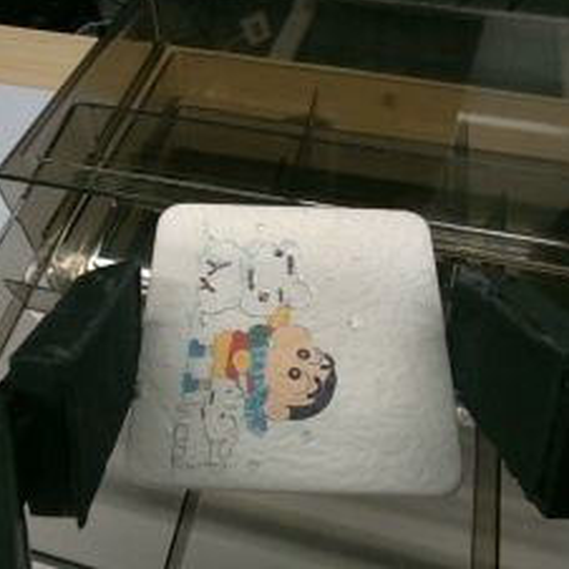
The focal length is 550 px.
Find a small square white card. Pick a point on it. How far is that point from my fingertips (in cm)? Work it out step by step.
Where the fingertips would meet: pixel (291, 298), depth ≈ 11.2 cm
Small square white card: pixel (295, 399), depth ≈ 8.7 cm
Forward = object depth - fingertip depth = 8.7 - 11.2 = -2.5 cm
Right of the fingertips ≈ -0.1 cm
Down from the fingertips ≈ 1.5 cm
Total distance = sqrt(forward^2 + right^2 + down^2) = sqrt((-2.5)^2 + (-0.1)^2 + 1.5^2) = 2.9 cm
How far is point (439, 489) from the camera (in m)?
0.08
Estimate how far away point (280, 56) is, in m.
0.25
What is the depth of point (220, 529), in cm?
20.0
